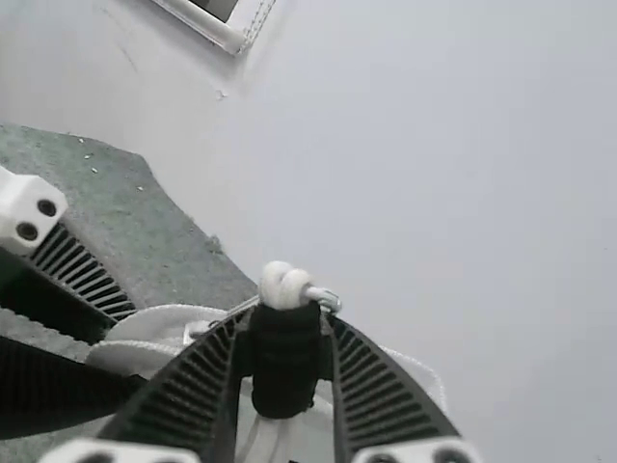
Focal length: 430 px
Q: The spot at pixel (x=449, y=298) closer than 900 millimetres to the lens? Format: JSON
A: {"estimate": true}
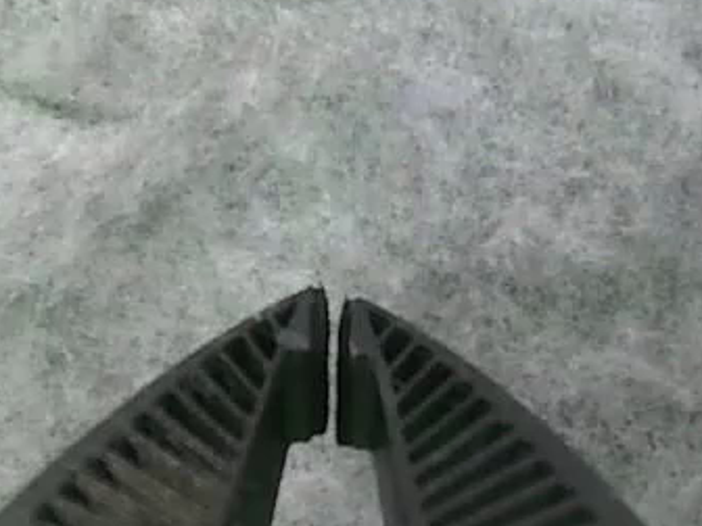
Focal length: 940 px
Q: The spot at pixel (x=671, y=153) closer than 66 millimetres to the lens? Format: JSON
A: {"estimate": false}
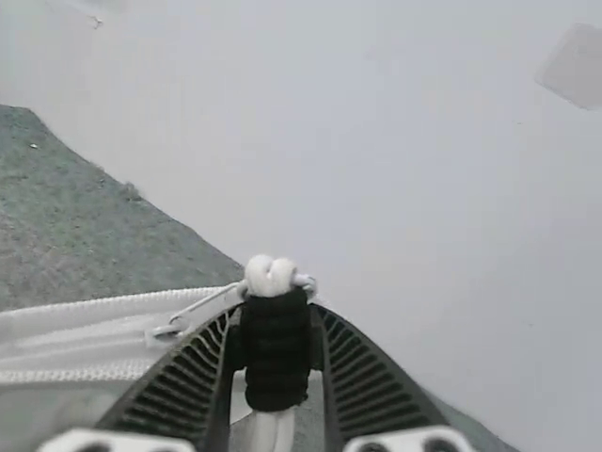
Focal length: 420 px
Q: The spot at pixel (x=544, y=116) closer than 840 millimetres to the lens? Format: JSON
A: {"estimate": true}
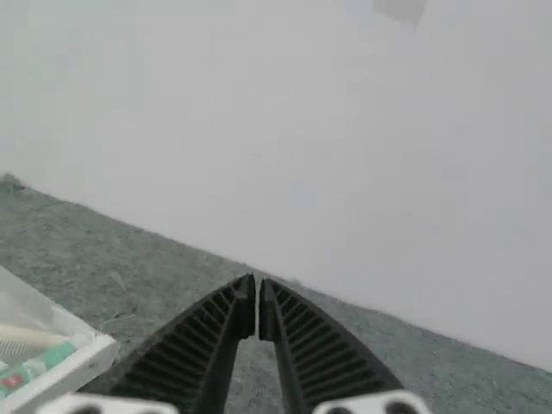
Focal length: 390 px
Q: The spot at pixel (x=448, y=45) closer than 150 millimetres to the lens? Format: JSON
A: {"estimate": false}
